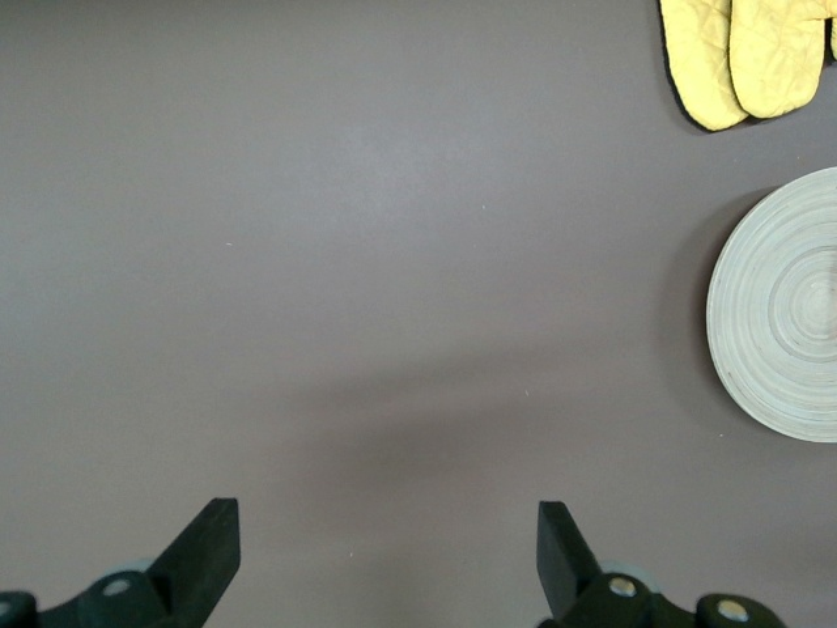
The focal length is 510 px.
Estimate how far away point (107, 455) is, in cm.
57.6
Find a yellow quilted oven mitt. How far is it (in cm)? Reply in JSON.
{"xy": [696, 25], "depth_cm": 52.1}
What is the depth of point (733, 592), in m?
0.611
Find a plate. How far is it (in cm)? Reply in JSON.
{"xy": [772, 304], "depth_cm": 55.2}
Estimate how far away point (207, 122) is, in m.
0.531
